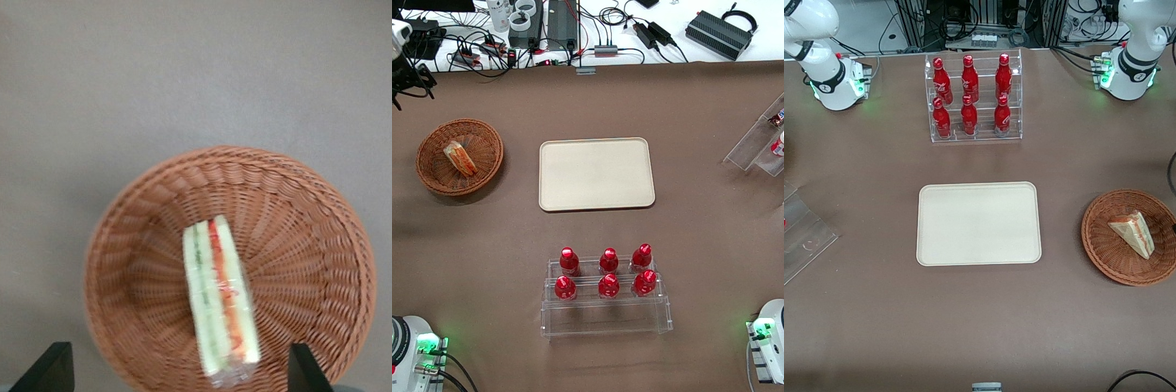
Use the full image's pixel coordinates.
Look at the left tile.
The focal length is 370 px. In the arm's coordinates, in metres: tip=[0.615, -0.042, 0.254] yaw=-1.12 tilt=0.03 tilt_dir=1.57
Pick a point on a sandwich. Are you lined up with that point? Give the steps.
Sandwich: at (221, 300)
Going straight down, the gripper lands at: (201, 255)
Error right in the image ≈ 0.019 m
Error up in the image ≈ -0.032 m
Image right, in the arm's axes = (cos(yaw), sin(yaw)) = (cos(-1.12), sin(-1.12)) = (0.436, -0.900)
Image up, in the arm's axes = (-sin(yaw), cos(yaw)) = (0.900, 0.436)
Move = error right × image right + error up × image up = 0.019 × (0.436, -0.900) + (-0.032) × (0.900, 0.436) = (-0.021, -0.031) m
Target = tip + move = (0.615, -0.042) + (-0.021, -0.031) = (0.594, -0.073) m
Distance to move = √((-0.021)² + (-0.031)²) = 0.037 m
Lined up (within 0.02 m)? 0.037 ≥ 0.02, so no
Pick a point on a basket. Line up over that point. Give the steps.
Basket: at (320, 283)
Going straight down, the gripper lands at: (201, 255)
Error right in the image ≈ 0.129 m
Error up in the image ≈ -0.043 m
Image right, in the arm's axes = (cos(yaw), sin(yaw)) = (cos(-1.12), sin(-1.12)) = (0.436, -0.900)
Image up, in the arm's axes = (-sin(yaw), cos(yaw)) = (0.900, 0.436)
Move = error right × image right + error up × image up = 0.129 × (0.436, -0.900) + (-0.043) × (0.900, 0.436) = (0.018, -0.135) m
Target = tip + move = (0.615, -0.042) + (0.018, -0.135) = (0.633, -0.177) m
Distance to move = √(0.018² + (-0.135)²) = 0.136 m
Lined up already (within 0.02 m)? 0.136 ≥ 0.02, so no
